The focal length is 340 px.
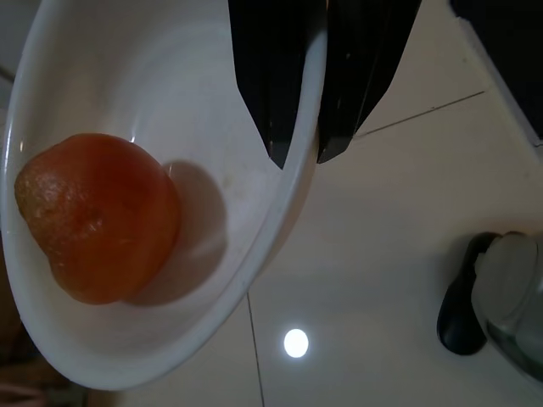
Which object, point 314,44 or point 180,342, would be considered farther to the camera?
point 180,342

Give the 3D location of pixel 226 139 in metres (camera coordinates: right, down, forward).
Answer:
(-0.018, -0.028, 0.135)

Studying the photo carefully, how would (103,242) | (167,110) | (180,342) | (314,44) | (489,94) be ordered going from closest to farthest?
(314,44)
(180,342)
(103,242)
(167,110)
(489,94)

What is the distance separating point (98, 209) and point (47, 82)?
3.71 inches

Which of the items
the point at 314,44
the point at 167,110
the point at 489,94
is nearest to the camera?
the point at 314,44

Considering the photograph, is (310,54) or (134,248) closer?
(310,54)

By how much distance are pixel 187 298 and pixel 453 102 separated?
68.3 cm

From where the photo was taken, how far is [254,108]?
0.242 ft

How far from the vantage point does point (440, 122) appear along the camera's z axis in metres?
0.635

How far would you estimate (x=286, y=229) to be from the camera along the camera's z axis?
2.88 inches

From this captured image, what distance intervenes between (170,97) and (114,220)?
7.2cm

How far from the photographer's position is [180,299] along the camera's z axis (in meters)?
0.131

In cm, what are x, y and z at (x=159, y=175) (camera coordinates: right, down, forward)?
(-4.3, -1.3, 12.8)

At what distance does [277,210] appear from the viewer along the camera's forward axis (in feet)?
0.225

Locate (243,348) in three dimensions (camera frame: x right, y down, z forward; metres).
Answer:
(-0.055, 0.268, 0.644)

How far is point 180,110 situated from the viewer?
155 millimetres

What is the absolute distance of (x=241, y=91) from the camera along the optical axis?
2.88 inches

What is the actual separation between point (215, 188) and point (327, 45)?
3.27 inches

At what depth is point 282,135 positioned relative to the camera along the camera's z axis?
0.075 m

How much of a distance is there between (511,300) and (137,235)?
303 mm

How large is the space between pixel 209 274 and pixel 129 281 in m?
0.029

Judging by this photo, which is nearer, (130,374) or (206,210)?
(130,374)

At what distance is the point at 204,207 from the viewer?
5.44 inches
